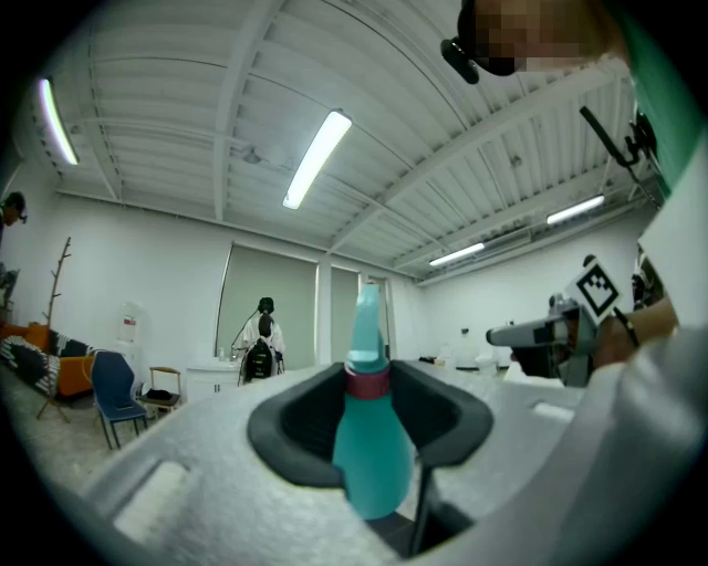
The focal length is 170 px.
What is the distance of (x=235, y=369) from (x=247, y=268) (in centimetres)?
183.4

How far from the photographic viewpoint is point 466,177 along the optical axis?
212.0cm

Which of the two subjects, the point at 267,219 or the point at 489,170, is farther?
the point at 267,219

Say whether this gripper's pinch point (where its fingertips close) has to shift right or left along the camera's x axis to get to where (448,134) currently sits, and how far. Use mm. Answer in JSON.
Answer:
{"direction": "right", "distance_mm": 1065}

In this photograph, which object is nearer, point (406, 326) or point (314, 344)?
point (314, 344)

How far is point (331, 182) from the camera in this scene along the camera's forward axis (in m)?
2.22

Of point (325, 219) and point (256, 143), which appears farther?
point (325, 219)

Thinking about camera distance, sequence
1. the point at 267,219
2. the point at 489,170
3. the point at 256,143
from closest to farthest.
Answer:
the point at 256,143
the point at 489,170
the point at 267,219

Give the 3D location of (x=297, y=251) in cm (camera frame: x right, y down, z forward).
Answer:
(-136.6, -59.5, 345.3)

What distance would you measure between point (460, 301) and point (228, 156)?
18.666ft

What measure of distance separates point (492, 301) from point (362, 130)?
4.60m

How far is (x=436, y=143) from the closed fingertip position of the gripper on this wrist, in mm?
2522

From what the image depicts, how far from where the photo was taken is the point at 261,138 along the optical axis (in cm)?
143.0

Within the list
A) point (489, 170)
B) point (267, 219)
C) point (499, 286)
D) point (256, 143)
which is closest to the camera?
point (256, 143)

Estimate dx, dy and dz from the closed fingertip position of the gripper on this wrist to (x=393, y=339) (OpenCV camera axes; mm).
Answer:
(834, 1508, 3966)

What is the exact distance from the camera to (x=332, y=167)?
6.516ft

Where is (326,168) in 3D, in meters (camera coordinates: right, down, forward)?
(-0.450, -1.490, 1.989)

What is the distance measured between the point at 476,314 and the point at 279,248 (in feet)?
16.54

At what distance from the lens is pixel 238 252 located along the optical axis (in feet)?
8.88

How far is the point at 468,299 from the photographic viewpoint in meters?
4.10

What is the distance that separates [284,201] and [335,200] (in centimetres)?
85.7

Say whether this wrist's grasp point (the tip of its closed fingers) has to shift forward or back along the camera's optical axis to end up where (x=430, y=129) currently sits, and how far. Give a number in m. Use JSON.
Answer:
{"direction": "forward", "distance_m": 1.375}

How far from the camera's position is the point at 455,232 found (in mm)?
3448

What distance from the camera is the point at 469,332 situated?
3882mm

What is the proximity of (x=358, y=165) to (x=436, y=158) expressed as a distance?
1.01 m

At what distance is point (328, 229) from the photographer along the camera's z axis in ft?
10.64

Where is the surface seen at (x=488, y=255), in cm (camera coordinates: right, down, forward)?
(333.9, -60.1, 371.9)
